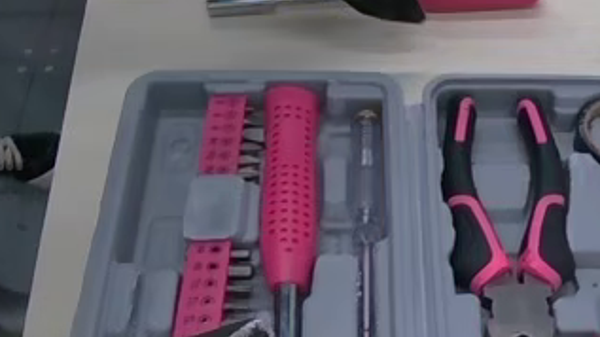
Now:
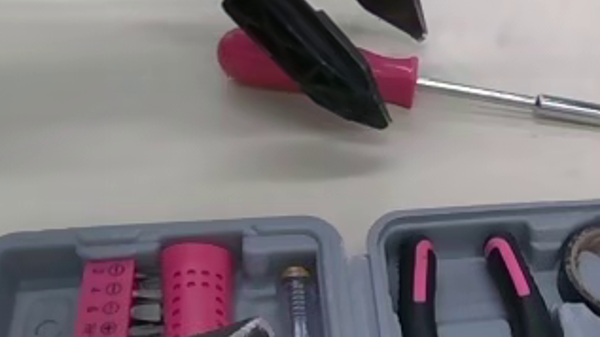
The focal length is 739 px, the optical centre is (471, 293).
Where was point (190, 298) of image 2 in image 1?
[286, 125]
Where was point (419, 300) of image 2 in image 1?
[459, 140]
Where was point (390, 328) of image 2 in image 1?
[435, 158]
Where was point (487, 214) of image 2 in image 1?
[521, 82]
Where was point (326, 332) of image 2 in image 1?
[386, 157]
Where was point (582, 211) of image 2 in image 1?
[599, 84]
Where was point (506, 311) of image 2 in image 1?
[528, 158]
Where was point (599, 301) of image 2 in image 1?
out of view
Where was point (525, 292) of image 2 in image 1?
[543, 140]
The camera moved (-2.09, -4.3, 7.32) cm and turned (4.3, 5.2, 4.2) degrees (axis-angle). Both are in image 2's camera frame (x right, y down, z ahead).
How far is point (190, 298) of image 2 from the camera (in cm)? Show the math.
Same point in image 1: (286, 125)
Lens distortion: small
With the camera's turn undone = (286, 125) rotated by (-4.3, -5.2, -4.2) degrees = (206, 195)
Parallax in y = 195 - 298 = -103 px
Pixels from centre = 195 - 293 = -98 px
Depth = (focal length · move down - pixels from centre · move ahead) / parallax = (739 · (-4.3) - (-98) · 7.32) / (-103) = (-3177.7 - (-717.36)) / (-103) = -2460.34 / (-103) = 23.9 cm
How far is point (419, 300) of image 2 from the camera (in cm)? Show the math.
Same point in image 1: (459, 140)
Lens distortion: small
With the camera's turn undone = (459, 140) rotated by (-4.3, -5.2, -4.2) degrees = (383, 200)
Parallax in y = 200 - 300 = -100 px
Pixels from centre = 200 - 293 = -93 px
Depth = (focal length · move down - pixels from centre · move ahead) / parallax = (739 · (-4.3) - (-93) · 7.32) / (-100) = (-3177.7 - (-680.76)) / (-100) = -2496.94 / (-100) = 25.0 cm
